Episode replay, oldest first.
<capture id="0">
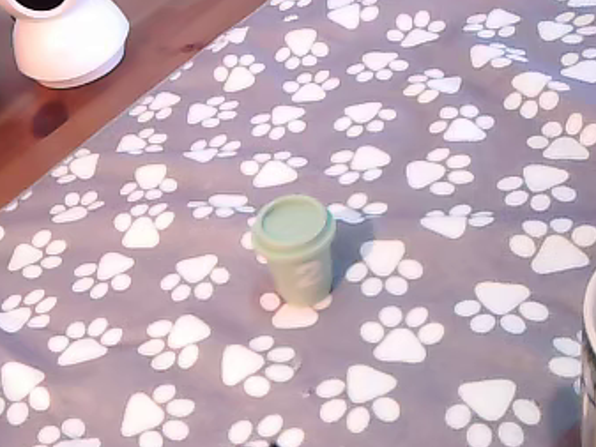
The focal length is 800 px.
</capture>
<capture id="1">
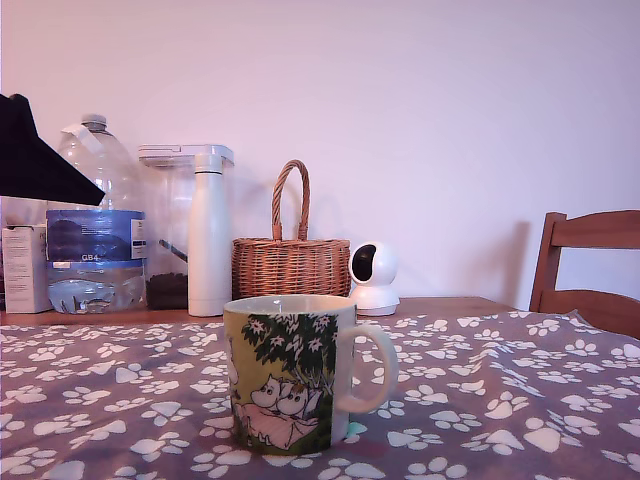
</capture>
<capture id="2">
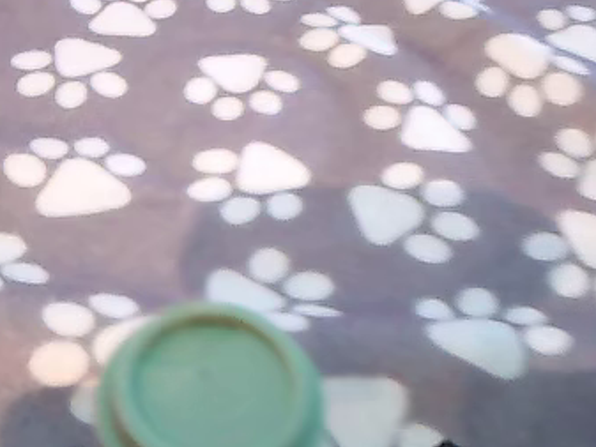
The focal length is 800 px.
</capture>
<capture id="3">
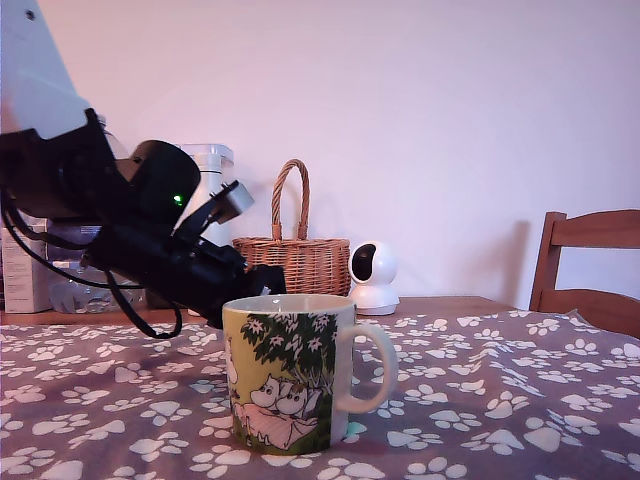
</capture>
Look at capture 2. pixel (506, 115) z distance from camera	245 millimeters
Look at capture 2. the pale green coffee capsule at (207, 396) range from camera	120 millimeters
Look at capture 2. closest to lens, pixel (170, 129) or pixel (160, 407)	pixel (160, 407)
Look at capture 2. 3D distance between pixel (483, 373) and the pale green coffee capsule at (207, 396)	76 millimeters
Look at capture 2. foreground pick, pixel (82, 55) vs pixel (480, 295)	pixel (480, 295)
